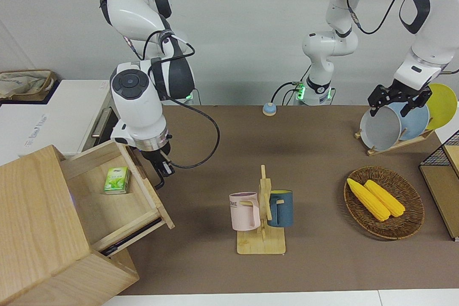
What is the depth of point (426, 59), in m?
0.574
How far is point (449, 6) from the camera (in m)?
0.498
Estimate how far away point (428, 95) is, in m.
0.693
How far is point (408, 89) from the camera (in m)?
0.647
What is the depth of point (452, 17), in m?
0.498
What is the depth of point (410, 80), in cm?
58.1
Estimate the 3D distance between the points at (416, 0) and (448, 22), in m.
0.096
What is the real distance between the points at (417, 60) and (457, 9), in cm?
11.3
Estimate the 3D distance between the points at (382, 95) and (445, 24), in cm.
20.8
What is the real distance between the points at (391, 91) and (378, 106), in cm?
5.2
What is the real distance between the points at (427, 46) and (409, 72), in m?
0.059
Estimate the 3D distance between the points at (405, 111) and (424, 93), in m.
0.071
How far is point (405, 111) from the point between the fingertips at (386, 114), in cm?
4.9
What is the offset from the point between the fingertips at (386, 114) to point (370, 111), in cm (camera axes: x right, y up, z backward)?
-5.4, 0.8, 1.0
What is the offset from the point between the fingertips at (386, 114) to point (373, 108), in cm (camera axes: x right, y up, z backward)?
-5.6, 1.2, 3.2
